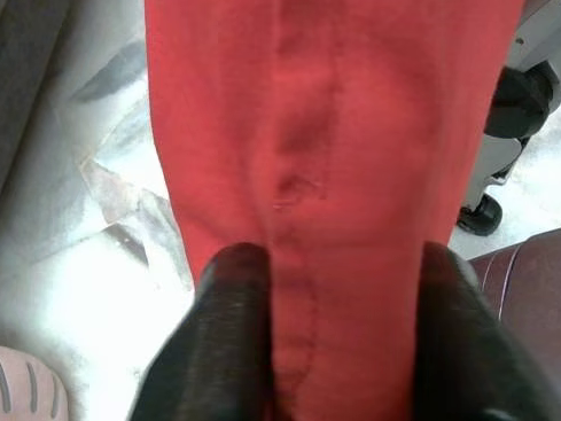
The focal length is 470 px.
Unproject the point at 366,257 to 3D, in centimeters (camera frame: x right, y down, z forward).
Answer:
(1.1, 0.6, 5.9)

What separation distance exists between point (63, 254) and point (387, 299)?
2.638 ft

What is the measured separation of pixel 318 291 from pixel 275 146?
0.020 metres

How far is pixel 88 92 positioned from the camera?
83.8cm

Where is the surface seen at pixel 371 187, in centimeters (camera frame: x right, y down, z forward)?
(1.1, -0.3, 5.8)

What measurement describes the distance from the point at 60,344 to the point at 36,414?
0.157m

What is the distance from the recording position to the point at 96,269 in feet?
2.468

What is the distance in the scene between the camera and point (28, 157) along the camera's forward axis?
826 millimetres

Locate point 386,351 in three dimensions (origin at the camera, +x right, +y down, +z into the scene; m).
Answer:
(0.014, 0.019, 0.061)

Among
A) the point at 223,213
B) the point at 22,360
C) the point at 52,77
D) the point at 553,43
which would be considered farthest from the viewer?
the point at 52,77

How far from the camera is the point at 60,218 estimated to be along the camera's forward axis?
2.588 feet

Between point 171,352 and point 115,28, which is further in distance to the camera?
point 115,28

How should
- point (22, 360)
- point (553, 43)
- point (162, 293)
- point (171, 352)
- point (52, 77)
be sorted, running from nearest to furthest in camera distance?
1. point (171, 352)
2. point (553, 43)
3. point (22, 360)
4. point (162, 293)
5. point (52, 77)

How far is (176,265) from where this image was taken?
2.390 feet

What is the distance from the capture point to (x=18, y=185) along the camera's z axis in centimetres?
81.6

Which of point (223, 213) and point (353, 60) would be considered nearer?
point (353, 60)

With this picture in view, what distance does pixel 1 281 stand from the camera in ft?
2.563

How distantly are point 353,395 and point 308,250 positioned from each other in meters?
0.021

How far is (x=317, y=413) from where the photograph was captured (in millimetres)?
61

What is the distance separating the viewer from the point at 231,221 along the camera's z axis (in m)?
0.102

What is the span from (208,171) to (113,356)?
2.266ft

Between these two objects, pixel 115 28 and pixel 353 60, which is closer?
pixel 353 60

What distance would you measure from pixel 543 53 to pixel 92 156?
27.57 inches
